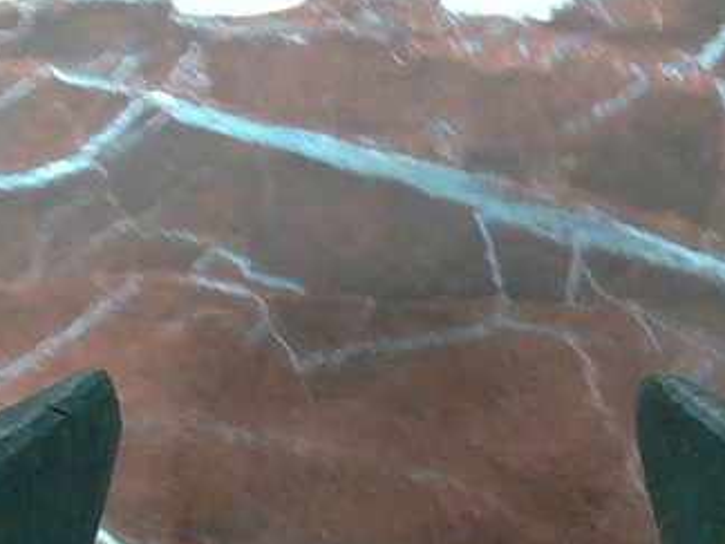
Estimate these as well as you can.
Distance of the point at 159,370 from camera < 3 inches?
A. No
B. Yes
A.
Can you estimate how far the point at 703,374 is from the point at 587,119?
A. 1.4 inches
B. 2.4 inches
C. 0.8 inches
B.
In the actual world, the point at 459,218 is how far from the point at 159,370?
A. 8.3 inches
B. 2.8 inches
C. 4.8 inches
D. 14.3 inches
B.
